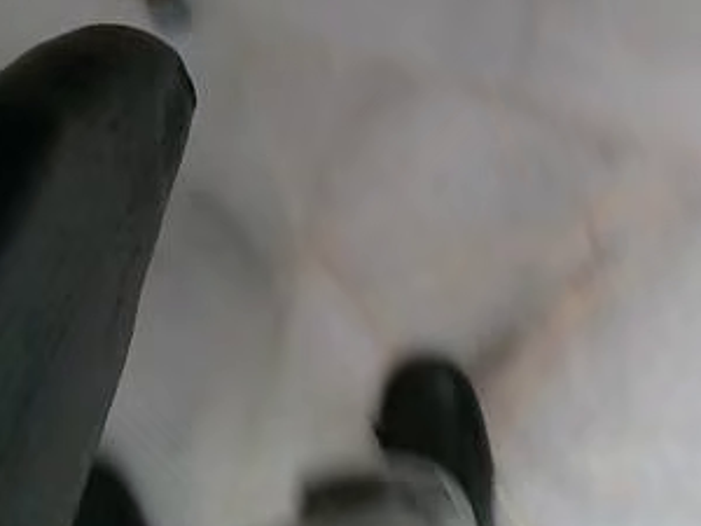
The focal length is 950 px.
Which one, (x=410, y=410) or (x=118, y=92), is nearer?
(x=118, y=92)

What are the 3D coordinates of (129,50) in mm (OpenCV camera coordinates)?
(-22, -21, 97)

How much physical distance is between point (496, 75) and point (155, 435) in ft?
1.073

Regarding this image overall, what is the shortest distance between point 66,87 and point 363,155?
21.64 inches

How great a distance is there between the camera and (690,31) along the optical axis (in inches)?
22.86

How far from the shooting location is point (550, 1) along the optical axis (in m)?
0.599

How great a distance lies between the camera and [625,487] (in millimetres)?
608

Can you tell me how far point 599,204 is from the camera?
0.601 m

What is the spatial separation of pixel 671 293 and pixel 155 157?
0.547m

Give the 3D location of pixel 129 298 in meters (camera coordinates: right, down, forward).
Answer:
(-0.020, 0.003, 0.092)

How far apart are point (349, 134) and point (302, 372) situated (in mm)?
159

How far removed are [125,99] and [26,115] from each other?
0.014 metres

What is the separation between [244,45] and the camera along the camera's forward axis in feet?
2.098

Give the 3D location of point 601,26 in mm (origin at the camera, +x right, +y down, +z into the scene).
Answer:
(164, -155, 593)

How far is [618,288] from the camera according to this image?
0.602 meters

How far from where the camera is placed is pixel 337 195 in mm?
634

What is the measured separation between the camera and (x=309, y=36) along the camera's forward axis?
0.631 meters

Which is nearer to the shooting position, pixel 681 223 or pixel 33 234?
pixel 33 234

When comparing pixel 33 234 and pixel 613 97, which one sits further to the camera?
pixel 613 97

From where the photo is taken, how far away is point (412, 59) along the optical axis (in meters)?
0.619
